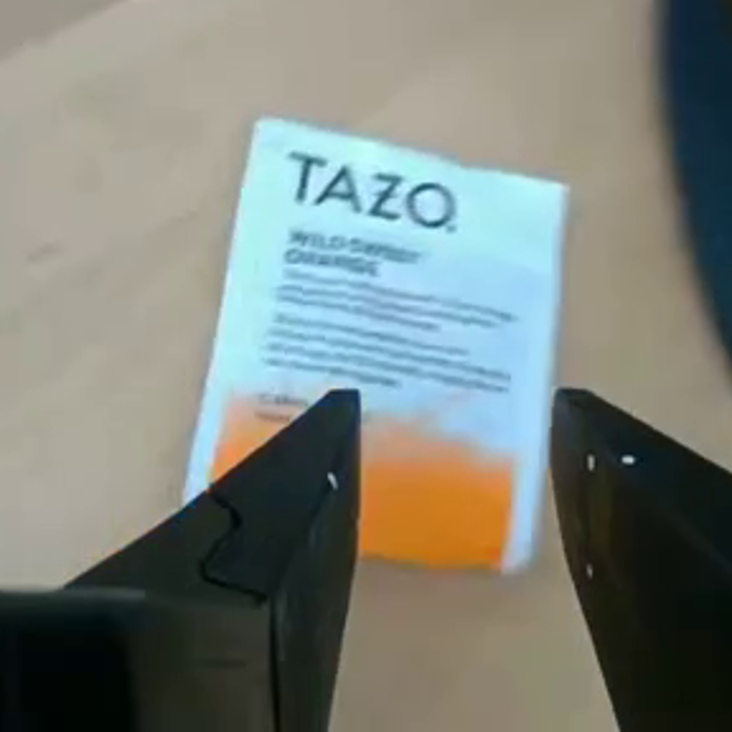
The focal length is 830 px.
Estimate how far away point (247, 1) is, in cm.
17.5
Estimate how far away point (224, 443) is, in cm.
15.0
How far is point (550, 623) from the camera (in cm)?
15.4
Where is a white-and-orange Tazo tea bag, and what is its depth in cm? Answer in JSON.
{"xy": [387, 382], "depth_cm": 15.9}
